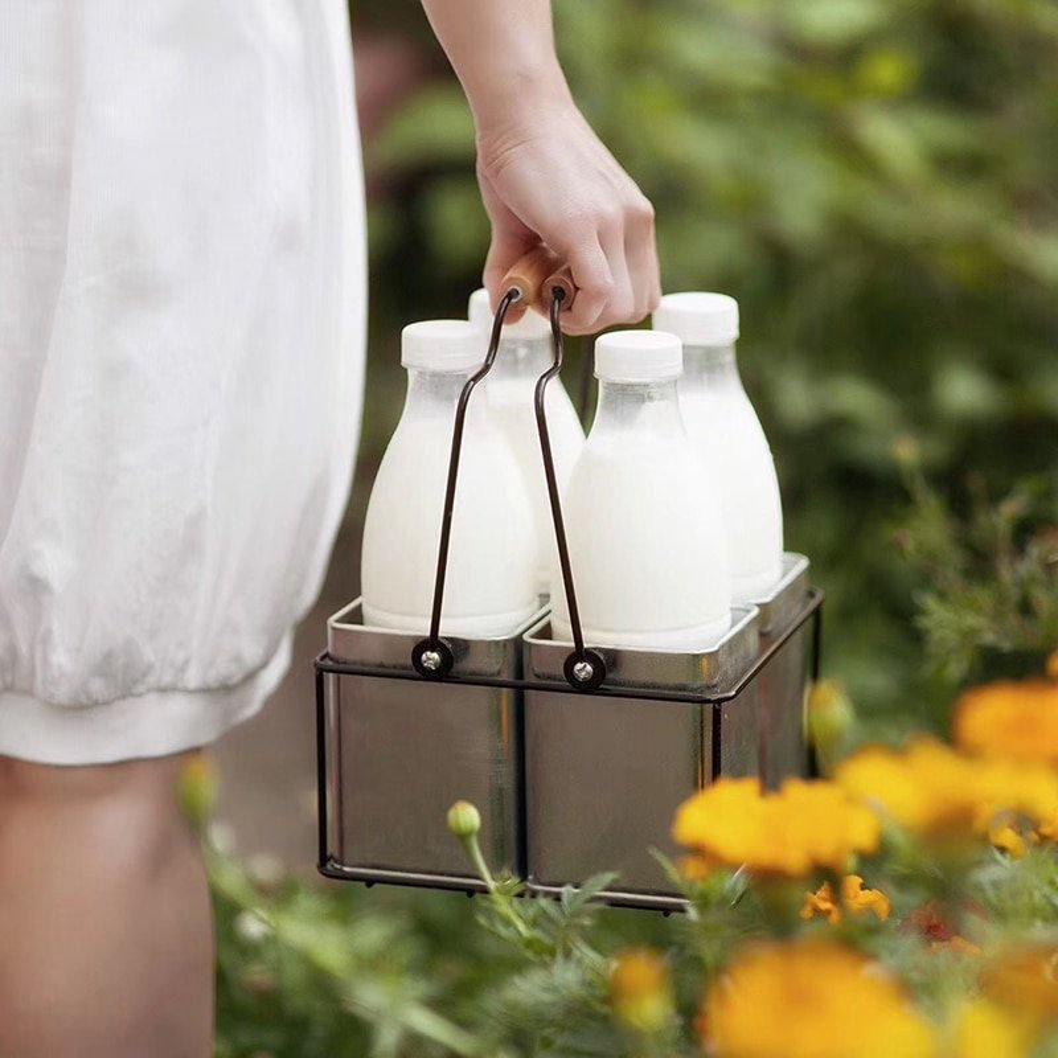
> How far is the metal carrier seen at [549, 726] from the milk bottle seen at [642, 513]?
approximately 0.3 ft
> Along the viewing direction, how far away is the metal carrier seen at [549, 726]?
approximately 4.4 ft
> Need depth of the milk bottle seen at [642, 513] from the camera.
approximately 4.4 ft
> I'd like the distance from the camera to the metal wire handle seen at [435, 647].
approximately 4.4 ft
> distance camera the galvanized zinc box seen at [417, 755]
approximately 4.5 ft
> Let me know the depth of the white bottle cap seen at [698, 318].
approximately 4.7 ft
